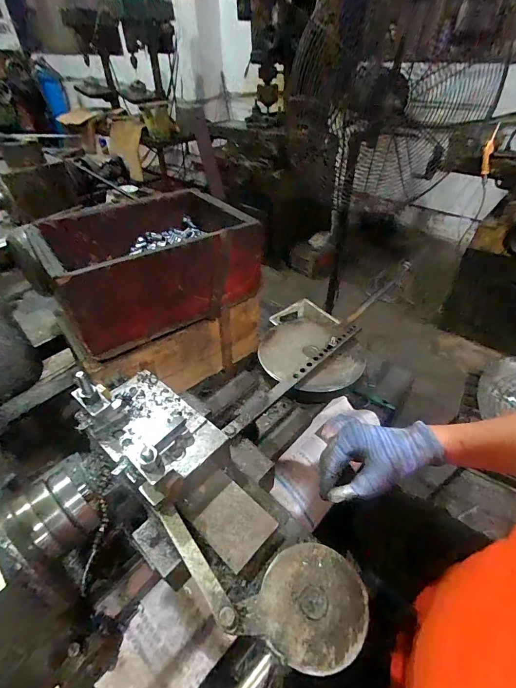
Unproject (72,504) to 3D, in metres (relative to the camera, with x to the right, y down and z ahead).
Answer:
(-0.176, 0.153, 0.331)

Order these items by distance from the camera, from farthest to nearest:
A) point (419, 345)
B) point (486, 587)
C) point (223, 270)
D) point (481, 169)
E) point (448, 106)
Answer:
point (419, 345) → point (481, 169) → point (448, 106) → point (223, 270) → point (486, 587)

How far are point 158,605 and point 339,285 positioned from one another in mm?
2305

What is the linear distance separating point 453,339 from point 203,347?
6.035 feet

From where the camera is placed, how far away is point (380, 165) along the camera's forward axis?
168.6 centimetres

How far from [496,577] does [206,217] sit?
2.505ft

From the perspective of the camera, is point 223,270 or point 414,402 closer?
point 223,270

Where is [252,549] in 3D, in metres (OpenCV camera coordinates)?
(-0.006, 0.220, 0.370)

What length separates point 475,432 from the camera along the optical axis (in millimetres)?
391

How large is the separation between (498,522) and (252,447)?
40.9 centimetres

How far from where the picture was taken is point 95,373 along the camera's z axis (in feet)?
1.889

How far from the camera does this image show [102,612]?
1.190 ft

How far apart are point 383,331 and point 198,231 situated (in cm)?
159.4

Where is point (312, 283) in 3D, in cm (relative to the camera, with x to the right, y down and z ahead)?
(38.1, -42.9, 246.0)

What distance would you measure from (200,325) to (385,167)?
1566 millimetres

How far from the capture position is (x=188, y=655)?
16.88 inches

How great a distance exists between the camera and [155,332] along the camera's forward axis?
0.610 m

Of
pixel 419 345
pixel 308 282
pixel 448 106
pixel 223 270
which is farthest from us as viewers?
pixel 308 282

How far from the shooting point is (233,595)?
1.156ft

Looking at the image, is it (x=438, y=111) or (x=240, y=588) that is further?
(x=438, y=111)

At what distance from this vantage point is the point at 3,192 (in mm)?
1014

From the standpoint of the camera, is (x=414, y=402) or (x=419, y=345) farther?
(x=419, y=345)

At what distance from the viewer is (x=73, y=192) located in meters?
1.199
